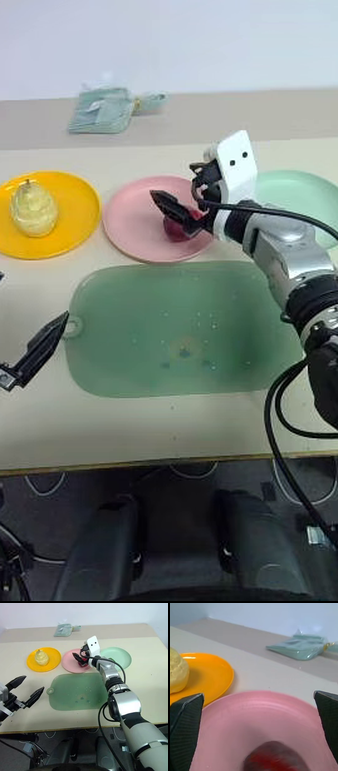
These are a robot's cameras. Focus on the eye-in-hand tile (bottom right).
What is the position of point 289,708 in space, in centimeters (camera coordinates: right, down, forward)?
(5.1, 3.1, 24.4)

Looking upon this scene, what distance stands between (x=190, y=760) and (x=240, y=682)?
252mm

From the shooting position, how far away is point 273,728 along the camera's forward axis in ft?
0.730

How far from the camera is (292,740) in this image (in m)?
0.206

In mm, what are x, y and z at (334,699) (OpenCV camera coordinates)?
(39, 6, 83)

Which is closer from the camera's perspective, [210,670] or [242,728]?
[242,728]

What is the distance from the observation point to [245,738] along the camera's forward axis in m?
0.209

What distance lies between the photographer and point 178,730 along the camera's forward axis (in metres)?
0.062

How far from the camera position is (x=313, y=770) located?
0.561 ft

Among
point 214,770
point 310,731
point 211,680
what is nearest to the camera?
point 214,770

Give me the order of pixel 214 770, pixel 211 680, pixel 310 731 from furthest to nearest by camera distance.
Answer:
pixel 211 680 → pixel 310 731 → pixel 214 770

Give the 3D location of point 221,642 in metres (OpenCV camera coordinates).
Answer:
(-0.100, -0.137, 0.502)

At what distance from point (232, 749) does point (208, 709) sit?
69mm

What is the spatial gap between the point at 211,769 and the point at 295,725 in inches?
4.76

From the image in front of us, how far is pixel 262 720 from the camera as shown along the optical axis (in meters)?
0.234

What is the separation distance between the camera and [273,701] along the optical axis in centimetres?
25.5

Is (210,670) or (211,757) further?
(210,670)

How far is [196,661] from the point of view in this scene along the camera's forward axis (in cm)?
37.0

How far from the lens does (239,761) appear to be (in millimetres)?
183

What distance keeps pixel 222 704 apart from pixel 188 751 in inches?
6.88

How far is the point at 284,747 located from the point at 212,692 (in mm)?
149

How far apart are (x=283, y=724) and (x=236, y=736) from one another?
6.7 cm

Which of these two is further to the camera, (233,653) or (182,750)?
(233,653)
